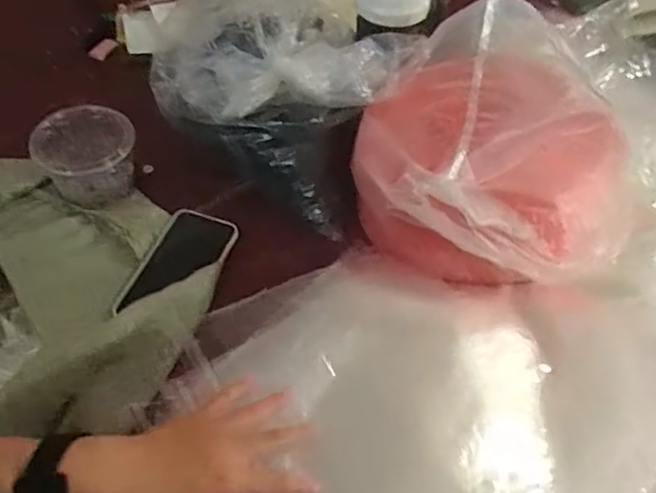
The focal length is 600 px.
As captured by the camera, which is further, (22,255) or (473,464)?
(22,255)

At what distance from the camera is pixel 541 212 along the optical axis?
0.534m

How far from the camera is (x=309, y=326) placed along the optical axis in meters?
0.563

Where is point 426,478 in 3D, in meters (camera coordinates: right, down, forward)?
(0.079, 0.187, 0.486)

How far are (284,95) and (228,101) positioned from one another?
0.062 m

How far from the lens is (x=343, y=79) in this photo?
648 millimetres

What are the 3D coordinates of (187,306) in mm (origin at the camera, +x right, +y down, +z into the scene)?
(-143, 61, 611)

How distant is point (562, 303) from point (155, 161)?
19.86 inches

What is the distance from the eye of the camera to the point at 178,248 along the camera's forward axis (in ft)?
2.264

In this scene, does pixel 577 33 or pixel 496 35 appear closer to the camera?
pixel 496 35

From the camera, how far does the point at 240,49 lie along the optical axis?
645 mm

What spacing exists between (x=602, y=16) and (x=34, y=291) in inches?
31.41

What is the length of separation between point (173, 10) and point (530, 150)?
1.776 ft

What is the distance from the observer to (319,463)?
494mm

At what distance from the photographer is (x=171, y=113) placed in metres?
0.726

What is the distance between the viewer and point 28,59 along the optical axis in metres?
1.096

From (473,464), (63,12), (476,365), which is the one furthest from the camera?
(63,12)

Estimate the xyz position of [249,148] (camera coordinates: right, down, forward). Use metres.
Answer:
(-0.090, -0.112, 0.685)

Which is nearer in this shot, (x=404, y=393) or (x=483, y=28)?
(x=404, y=393)

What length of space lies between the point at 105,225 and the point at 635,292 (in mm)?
582

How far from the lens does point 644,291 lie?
0.628 m

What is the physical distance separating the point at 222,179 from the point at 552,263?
385 millimetres

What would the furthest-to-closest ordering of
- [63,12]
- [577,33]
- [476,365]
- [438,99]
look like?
1. [63,12]
2. [577,33]
3. [438,99]
4. [476,365]
